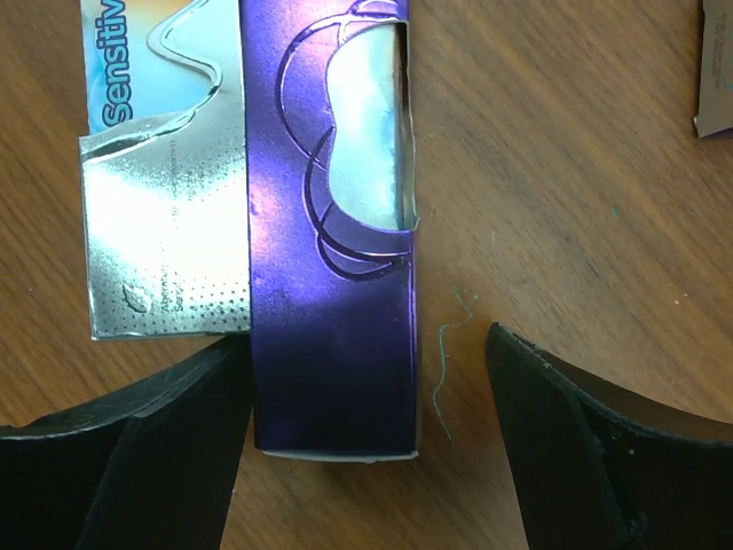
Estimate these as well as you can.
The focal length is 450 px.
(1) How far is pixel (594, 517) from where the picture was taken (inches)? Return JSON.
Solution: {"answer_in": 3.0}
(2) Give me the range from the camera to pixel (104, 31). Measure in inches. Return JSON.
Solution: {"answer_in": 4.7}
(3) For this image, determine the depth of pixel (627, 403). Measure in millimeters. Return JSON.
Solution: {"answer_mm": 82}
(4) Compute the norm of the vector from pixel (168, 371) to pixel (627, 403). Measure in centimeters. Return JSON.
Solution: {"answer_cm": 9.6}
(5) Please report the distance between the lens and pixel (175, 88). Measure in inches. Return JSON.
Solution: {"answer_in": 4.6}
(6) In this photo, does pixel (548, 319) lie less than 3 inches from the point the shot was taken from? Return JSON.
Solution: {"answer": false}
